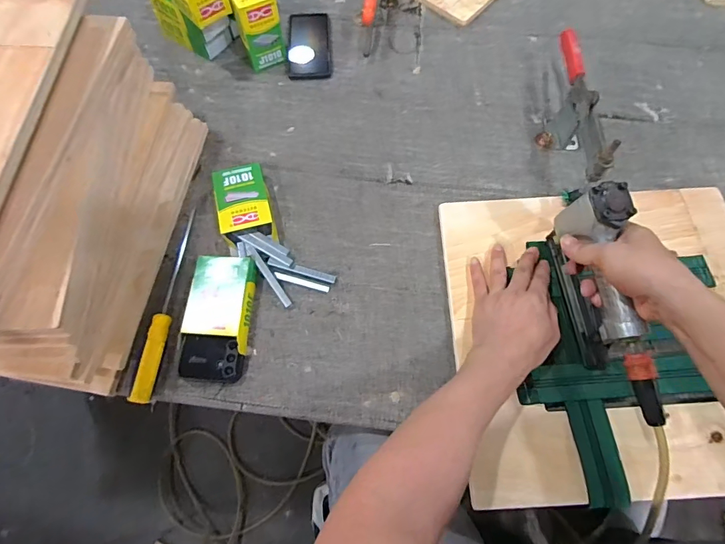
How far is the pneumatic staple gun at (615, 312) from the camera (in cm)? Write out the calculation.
Edge pixels: (615, 181), (650, 426)
Actual size parallel to the image plane ≈ 29.3 cm
Size in pixels = √((650 - 615)² + (426 - 181)²) = 247 px
Focal length ≈ 410 px
Depth = focal length × actual size / size in pixels = 410 × 29.3 / 247 = 48.6 cm
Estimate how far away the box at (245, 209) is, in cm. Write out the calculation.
Edge pixels: (219, 170), (234, 245)
Actual size parallel to the image plane ≈ 11.6 cm
Size in pixels = √((234 - 219)² + (245 - 170)²) = 76 px
Depth = focal length × actual size / size in pixels = 410 × 11.6 / 76 = 62.6 cm
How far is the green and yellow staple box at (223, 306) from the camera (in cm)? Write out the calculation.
Edge pixels: (250, 259), (238, 352)
Actual size parallel to the image plane ≈ 12.8 cm
Size in pixels = √((250 - 238)² + (352 - 259)²) = 94 px
Depth = focal length × actual size / size in pixels = 410 × 12.8 / 94 = 55.8 cm
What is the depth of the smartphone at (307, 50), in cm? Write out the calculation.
Edge pixels: (309, 13), (309, 79)
Actual size parallel to the image plane ≈ 12.4 cm
Size in pixels = 79 - 13 = 66 px
Depth = focal length × actual size / size in pixels = 410 × 12.4 / 66 = 77.0 cm
